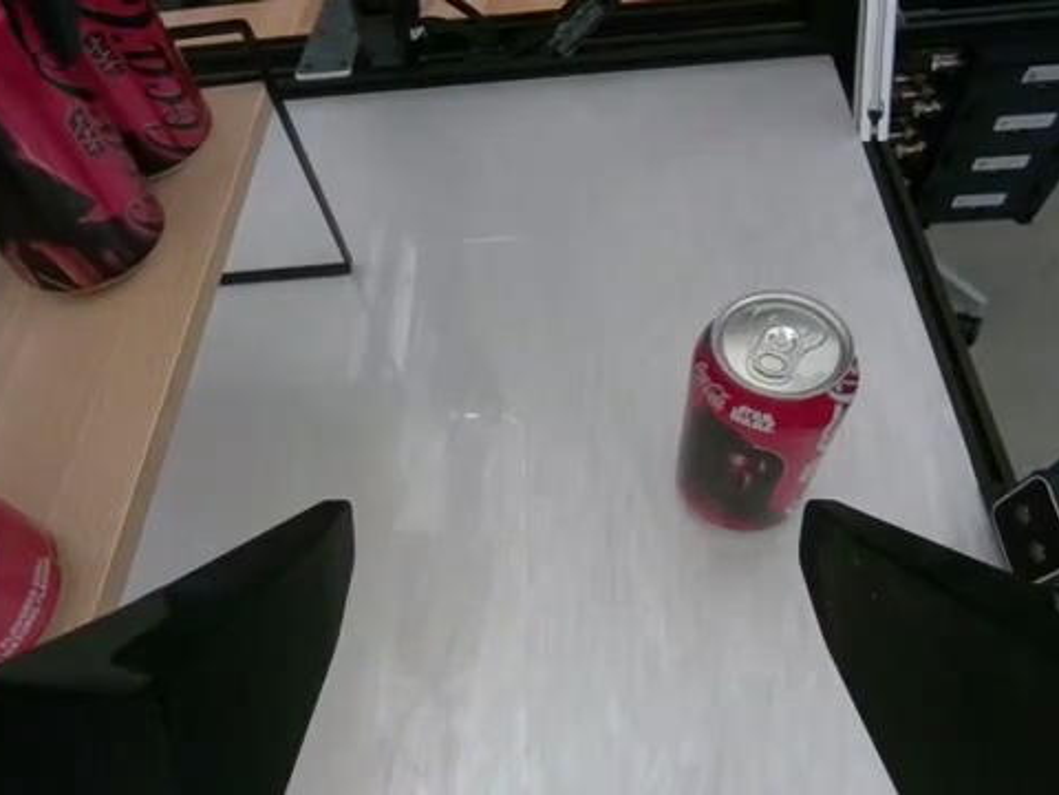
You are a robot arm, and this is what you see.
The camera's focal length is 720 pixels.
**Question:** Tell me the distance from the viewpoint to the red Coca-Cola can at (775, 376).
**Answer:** 27.3 centimeters

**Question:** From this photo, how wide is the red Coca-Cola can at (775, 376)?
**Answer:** 6.0 centimeters

